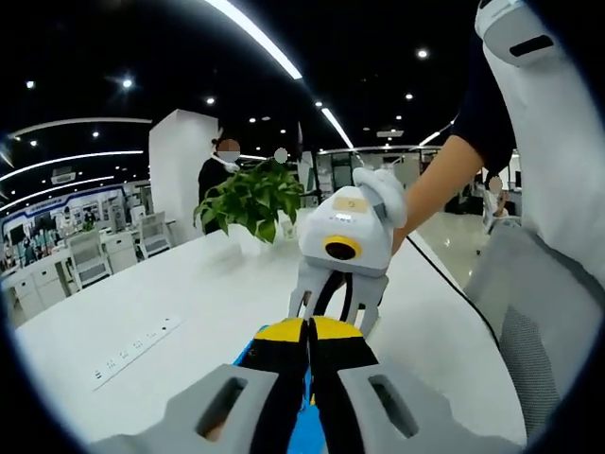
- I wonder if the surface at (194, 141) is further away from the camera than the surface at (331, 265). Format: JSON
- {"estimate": true}
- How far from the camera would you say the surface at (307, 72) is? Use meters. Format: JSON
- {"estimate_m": 2.567}
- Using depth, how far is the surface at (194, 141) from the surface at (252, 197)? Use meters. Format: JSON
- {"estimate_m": 3.088}
